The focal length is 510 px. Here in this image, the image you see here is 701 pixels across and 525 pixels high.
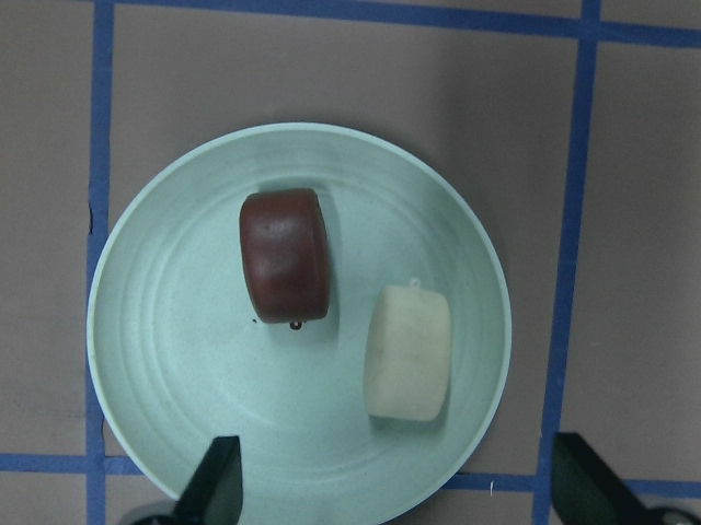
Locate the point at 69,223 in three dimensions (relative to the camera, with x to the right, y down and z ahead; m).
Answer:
(-0.143, -0.019, 0.254)

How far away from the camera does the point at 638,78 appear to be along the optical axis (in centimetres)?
25.5

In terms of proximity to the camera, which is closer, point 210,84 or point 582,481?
point 582,481

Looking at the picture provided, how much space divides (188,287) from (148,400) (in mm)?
60

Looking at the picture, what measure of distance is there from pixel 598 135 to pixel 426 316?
13.1 centimetres

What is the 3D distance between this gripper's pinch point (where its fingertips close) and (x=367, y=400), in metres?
0.075

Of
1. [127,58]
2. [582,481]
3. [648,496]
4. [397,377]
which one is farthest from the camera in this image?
[648,496]

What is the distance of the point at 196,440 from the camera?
10.18 inches

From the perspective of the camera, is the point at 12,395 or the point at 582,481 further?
the point at 12,395

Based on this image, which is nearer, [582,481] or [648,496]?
[582,481]

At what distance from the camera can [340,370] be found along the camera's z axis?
0.262 metres

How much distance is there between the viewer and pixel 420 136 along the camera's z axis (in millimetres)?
255

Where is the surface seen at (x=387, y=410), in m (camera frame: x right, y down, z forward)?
(0.015, 0.068, 0.232)

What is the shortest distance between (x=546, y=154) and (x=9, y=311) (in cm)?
28.5

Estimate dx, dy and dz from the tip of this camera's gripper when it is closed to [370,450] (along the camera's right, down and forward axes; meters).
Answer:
(-0.004, 0.040, 0.103)

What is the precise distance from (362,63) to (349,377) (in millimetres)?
159

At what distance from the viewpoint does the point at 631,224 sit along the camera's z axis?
26.2cm

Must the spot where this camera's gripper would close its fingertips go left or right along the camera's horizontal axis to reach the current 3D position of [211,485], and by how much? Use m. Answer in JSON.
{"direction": "left", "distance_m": 0.045}

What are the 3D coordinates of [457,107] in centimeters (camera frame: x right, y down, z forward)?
(5.1, -7.7, 25.4)

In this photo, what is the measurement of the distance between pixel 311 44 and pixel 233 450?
19.4 centimetres

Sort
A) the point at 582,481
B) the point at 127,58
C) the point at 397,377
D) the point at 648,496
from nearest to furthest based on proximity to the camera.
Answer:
the point at 582,481, the point at 397,377, the point at 127,58, the point at 648,496

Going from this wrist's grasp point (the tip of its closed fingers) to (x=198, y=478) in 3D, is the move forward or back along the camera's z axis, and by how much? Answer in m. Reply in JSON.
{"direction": "back", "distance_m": 0.040}

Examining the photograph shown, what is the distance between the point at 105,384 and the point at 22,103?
14.4cm

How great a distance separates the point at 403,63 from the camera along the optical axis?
25.1 centimetres

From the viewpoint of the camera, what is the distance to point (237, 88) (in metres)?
0.250

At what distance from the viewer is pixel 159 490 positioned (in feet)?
0.882

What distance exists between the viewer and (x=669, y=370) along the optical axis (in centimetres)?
27.0
